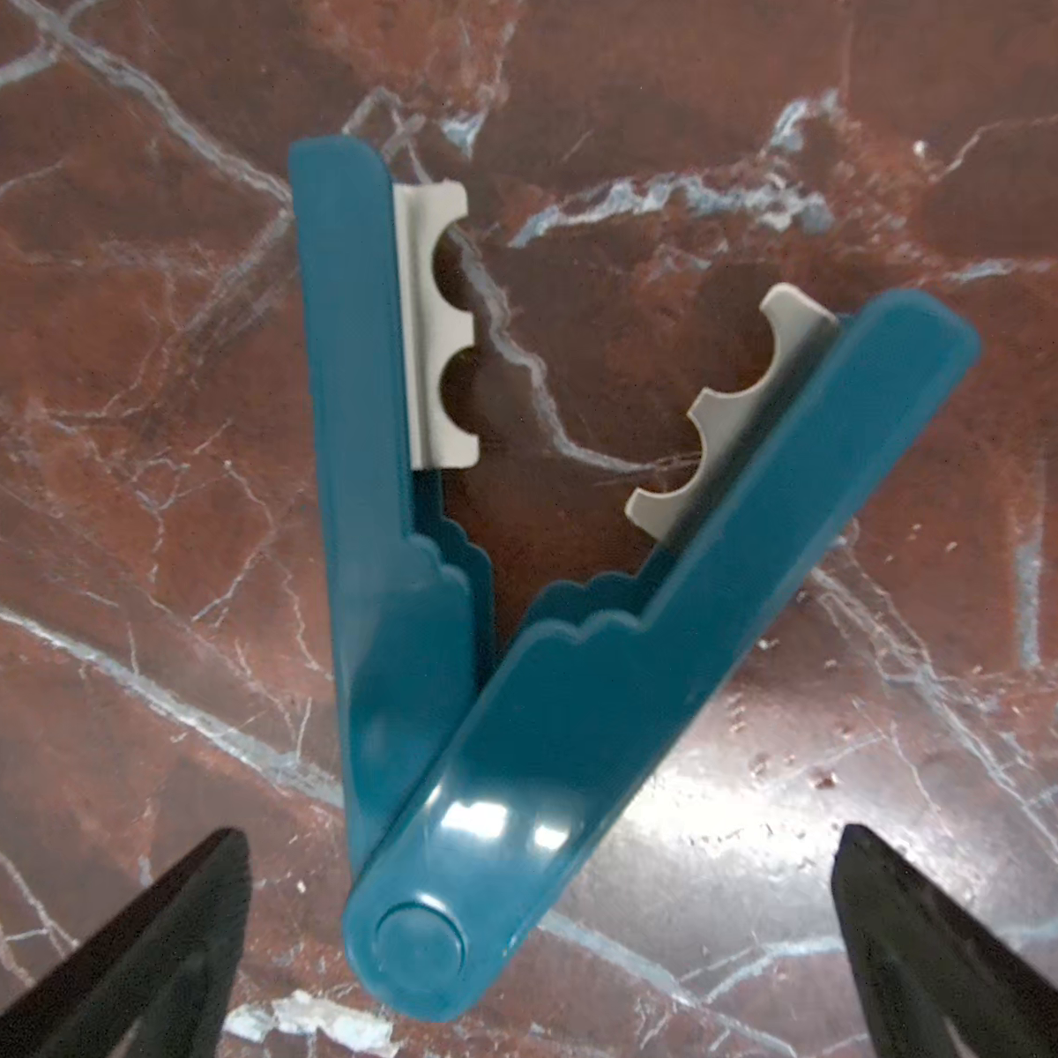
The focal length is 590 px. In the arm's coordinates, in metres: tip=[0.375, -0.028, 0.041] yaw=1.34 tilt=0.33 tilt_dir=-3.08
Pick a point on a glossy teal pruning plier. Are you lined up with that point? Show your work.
Glossy teal pruning plier: pixel (519, 696)
Going straight down, the gripper lands at: (541, 844)
Offset right in the picture ≈ -0.004 m
Offset up in the picture ≈ 0.025 m
Picture right, in the arm's axes = (cos(yaw), sin(yaw)) = (cos(1.34), sin(1.34)) = (0.229, 0.973)
Picture up, in the arm's axes = (-sin(yaw), cos(yaw)) = (-0.973, 0.229)
Move = offset right × picture right + offset up × picture up = -0.004 × (0.229, 0.973) + 0.025 × (-0.973, 0.229) = (-0.025, 0.002) m
New position = tip + move = (0.375, -0.028) + (-0.025, 0.002) = (0.350, -0.026) m
Length of the move = √((-0.025)² + 0.002²) = 0.025 m
Lined up (within 0.02 m)? 0.025 ≥ 0.02, so no
